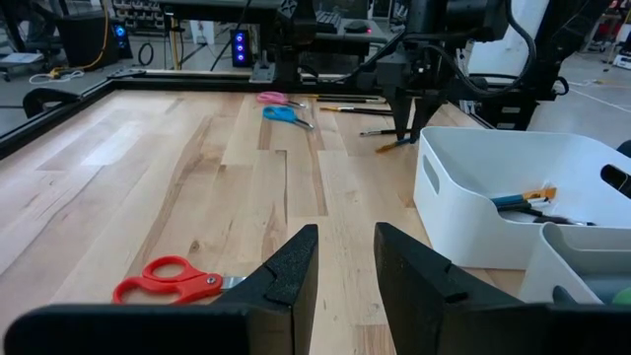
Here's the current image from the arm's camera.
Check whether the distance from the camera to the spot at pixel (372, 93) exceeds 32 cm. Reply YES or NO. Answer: YES
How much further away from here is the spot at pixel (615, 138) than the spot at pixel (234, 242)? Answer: 225.1 cm
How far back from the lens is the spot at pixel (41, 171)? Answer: 37.8 cm
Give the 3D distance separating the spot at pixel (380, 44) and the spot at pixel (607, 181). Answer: 90.8 cm
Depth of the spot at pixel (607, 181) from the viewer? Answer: 32.5 cm
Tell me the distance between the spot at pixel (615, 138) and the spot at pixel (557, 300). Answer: 328.4 cm
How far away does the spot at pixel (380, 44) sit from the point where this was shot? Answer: 109.7 cm
